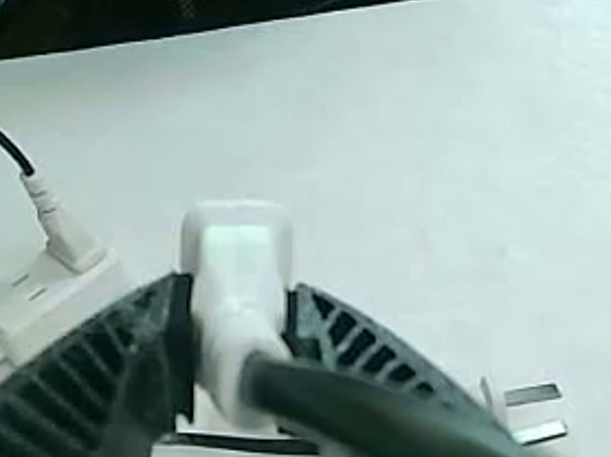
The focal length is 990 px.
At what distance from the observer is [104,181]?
16.20 inches

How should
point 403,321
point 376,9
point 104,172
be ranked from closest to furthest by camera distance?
point 403,321
point 104,172
point 376,9

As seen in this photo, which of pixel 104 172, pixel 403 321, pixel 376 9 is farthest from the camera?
pixel 376 9

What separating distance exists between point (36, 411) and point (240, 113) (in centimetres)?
33.3

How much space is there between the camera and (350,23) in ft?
1.550

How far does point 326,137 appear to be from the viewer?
40.6cm

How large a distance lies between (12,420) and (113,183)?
1.019ft

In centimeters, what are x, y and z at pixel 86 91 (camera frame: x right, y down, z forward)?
(-10.5, -6.6, 47.0)

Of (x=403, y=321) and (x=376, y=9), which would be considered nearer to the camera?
(x=403, y=321)

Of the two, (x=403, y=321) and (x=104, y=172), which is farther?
(x=104, y=172)

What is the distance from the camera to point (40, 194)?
0.323m

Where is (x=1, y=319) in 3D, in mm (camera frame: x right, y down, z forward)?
(-104, 31, 337)

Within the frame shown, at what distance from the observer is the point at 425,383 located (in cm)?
11.2

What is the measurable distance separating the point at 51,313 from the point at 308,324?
0.232 metres

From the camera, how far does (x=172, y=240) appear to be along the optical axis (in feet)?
1.223

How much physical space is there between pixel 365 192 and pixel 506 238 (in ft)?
0.191

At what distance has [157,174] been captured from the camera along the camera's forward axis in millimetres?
407

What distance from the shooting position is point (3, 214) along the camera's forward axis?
0.406 meters

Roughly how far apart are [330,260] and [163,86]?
15.6cm

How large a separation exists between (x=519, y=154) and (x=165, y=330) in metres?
0.272

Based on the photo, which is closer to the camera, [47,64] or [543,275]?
[543,275]

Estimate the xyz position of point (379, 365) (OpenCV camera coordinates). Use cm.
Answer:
(0.9, 1.6, 11.8)

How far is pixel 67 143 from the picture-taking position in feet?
1.437
